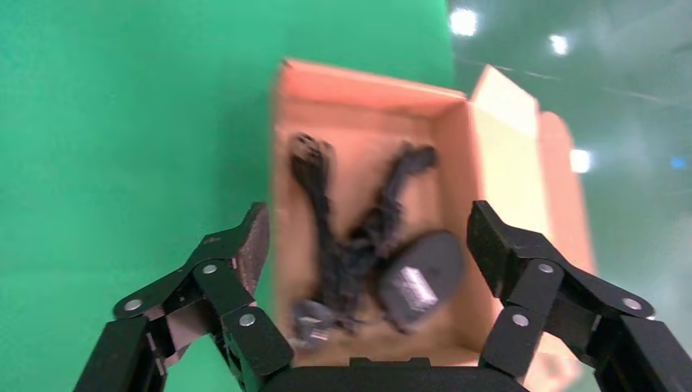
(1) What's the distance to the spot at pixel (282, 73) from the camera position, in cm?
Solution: The depth is 27.8 cm.
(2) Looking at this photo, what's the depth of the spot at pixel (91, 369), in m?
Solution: 0.075 m, roughly.
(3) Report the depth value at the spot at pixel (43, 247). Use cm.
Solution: Maybe 22.4 cm.
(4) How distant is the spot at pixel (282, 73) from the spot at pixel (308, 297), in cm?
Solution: I get 17.8 cm.
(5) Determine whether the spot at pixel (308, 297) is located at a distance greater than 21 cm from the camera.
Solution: yes
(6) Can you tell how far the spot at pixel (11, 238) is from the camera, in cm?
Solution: It's 21.8 cm away.
